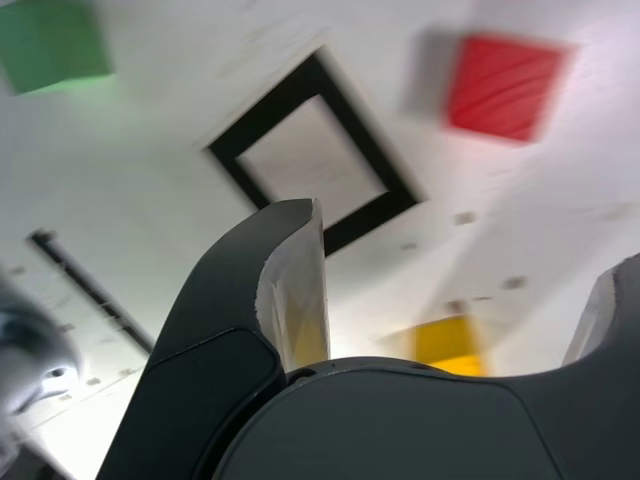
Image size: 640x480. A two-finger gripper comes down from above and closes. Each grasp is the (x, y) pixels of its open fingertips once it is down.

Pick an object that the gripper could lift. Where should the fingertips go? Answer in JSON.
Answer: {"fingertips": [[424, 72], [556, 97]]}

